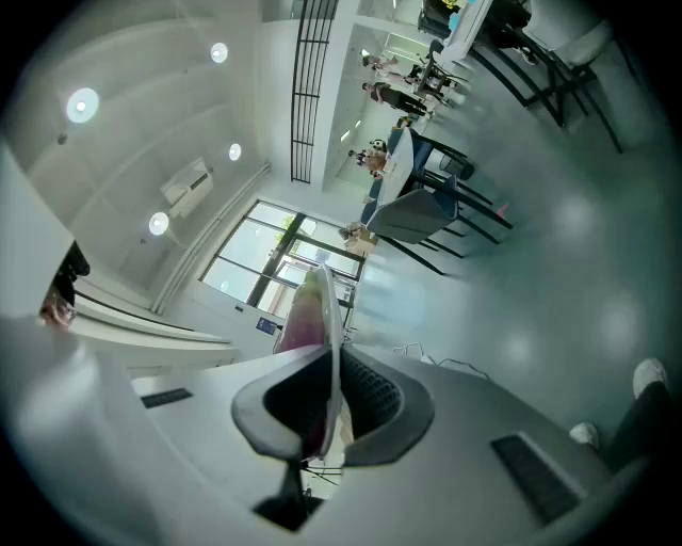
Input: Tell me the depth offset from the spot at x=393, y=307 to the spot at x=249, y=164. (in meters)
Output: ~2.90 metres
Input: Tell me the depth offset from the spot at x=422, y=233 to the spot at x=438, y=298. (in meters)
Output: ~0.34 metres
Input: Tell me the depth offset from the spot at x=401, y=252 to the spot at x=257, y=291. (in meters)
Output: ~1.60 metres
